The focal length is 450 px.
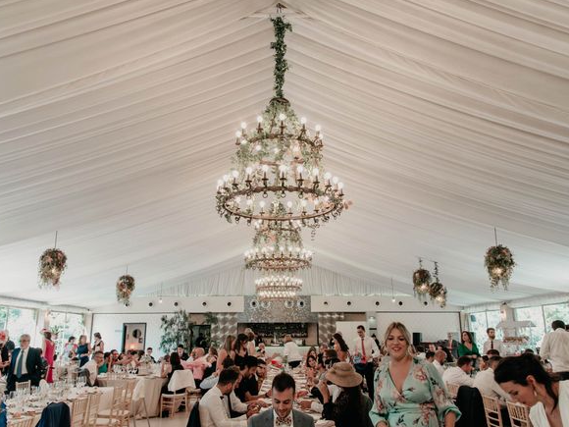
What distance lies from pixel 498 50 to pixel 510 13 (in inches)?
21.4

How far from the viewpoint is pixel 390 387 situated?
9.94 ft

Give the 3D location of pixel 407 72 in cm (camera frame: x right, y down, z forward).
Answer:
(142, -163, 517)

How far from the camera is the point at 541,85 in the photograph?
435 centimetres

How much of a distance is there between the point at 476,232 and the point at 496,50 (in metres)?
6.23

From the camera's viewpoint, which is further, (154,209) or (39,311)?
(39,311)

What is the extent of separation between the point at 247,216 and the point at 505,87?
3468 mm

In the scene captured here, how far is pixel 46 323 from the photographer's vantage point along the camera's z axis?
17.3m

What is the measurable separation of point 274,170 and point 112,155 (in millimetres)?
2687

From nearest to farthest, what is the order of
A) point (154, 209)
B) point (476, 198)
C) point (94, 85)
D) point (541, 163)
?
point (94, 85)
point (541, 163)
point (476, 198)
point (154, 209)

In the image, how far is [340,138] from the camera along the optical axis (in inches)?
309

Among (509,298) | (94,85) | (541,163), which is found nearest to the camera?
(94,85)

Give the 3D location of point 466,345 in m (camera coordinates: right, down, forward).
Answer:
(4.03, 2.91, 9.90)

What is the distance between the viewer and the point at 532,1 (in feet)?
11.1

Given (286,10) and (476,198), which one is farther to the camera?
(476,198)

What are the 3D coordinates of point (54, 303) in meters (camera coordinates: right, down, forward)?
(-9.21, 3.61, 18.00)

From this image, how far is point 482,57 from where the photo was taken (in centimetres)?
436

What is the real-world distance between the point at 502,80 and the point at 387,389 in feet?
10.7

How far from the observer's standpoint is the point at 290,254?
10.7m

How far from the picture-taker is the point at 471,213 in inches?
336

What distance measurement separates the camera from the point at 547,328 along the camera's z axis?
15630 millimetres

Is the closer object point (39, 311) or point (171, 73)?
point (171, 73)

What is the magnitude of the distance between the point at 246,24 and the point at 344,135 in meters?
2.89
